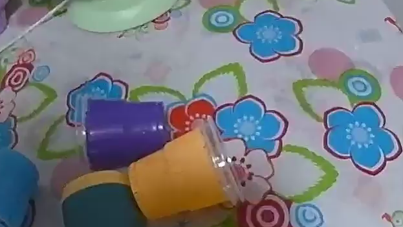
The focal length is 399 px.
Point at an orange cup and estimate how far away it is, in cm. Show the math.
Location: (181, 179)
Opposite edges: (134, 195), (226, 159)
Size in the image = √((226 - 134)² + (195 - 159)²) = 99 px
Actual size ≈ 8.1 cm
Distance from the camera = focal length · actual size / size in the image = 399 · 8.1 / 99 = 32.6 cm
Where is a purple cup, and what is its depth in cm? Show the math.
Location: (126, 134)
Opposite edges: (84, 135), (170, 131)
Size in the image = √((170 - 84)² + (135 - 131)²) = 86 px
Actual size ≈ 7.7 cm
Distance from the camera = focal length · actual size / size in the image = 399 · 7.7 / 86 = 35.7 cm
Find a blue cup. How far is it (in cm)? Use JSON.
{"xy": [0, 196], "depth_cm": 31.5}
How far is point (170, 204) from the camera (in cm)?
32.0
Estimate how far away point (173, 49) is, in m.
0.479
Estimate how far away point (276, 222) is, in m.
0.344
